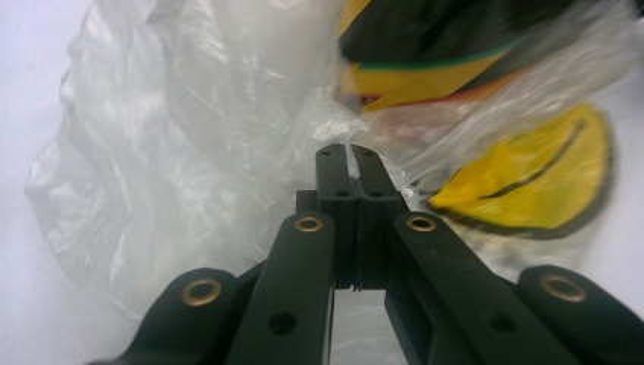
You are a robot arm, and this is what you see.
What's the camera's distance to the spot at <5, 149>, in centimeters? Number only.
13.4

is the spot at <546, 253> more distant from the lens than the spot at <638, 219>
No.

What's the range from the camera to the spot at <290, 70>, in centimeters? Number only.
15.8

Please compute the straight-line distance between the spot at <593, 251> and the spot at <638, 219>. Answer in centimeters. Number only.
4.4

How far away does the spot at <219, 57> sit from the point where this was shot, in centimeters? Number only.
16.5

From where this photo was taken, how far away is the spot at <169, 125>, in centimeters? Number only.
15.4

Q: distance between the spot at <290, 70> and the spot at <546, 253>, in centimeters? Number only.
14.4

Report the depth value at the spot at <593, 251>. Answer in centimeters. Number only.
15.8

